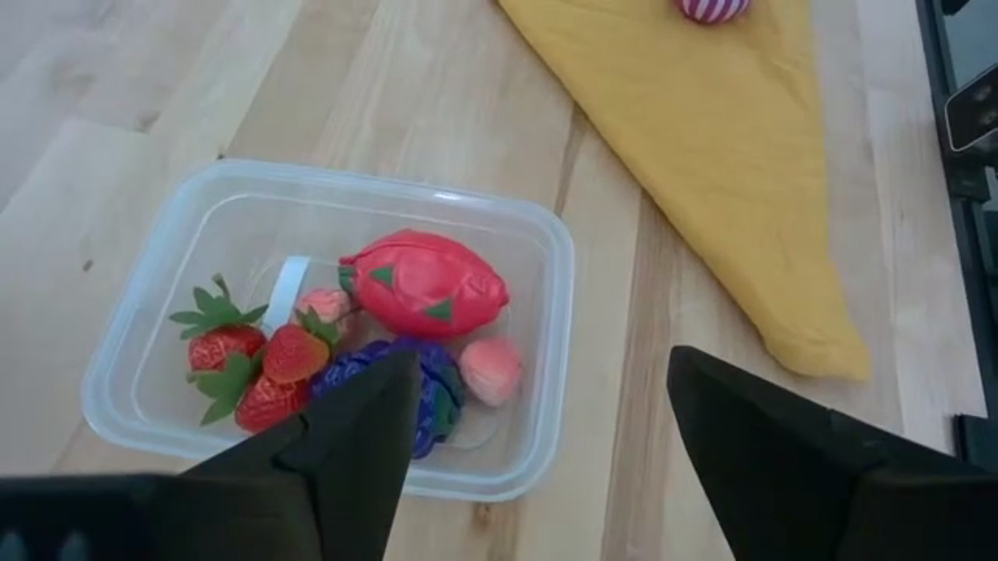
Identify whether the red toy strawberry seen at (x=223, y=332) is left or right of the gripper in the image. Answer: For the red toy strawberry seen at (x=223, y=332), it's left.
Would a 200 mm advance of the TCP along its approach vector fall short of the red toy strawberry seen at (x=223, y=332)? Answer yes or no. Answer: no
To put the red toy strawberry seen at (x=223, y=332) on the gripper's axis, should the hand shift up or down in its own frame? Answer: For pointing at the red toy strawberry seen at (x=223, y=332), the required vertical shift in the gripper's own frame is down.
